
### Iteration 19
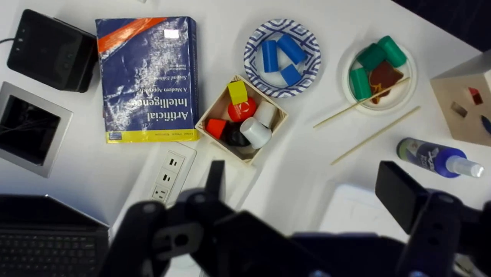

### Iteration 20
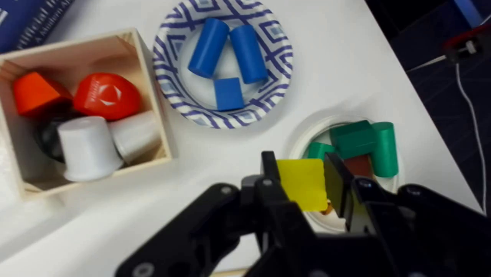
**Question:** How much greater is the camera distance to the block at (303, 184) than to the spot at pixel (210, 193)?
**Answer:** 54 millimeters

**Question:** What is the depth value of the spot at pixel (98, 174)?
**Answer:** 249 millimeters

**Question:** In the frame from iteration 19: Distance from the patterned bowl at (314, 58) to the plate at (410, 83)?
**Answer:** 208 millimeters

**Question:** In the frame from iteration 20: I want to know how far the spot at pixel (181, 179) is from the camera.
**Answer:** 334 millimeters

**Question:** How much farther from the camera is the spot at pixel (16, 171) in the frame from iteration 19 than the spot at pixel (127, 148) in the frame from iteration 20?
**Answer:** 356 millimeters

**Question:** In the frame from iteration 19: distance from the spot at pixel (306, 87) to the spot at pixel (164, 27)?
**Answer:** 301 millimeters

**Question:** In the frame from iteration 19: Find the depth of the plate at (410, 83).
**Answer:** 579 millimeters

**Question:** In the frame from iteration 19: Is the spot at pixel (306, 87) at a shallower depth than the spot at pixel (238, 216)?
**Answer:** No

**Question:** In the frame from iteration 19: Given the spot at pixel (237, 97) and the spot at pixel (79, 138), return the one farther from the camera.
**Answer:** The spot at pixel (79, 138)

